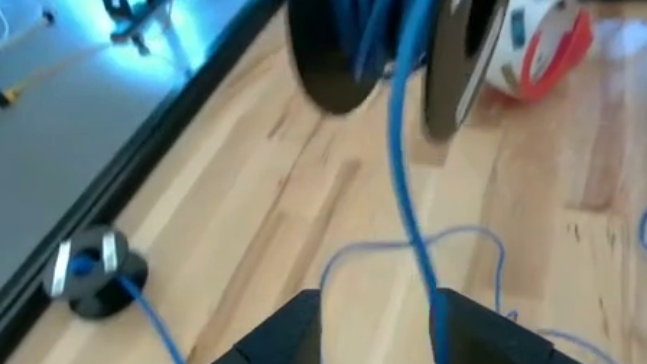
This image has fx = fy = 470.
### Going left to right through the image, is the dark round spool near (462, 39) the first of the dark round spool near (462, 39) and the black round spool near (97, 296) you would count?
No.

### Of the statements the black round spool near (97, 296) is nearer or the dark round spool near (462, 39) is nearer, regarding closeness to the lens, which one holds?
The dark round spool is nearer.

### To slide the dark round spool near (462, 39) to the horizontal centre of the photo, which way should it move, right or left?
Left.

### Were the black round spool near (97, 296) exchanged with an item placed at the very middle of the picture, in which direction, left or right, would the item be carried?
Left.

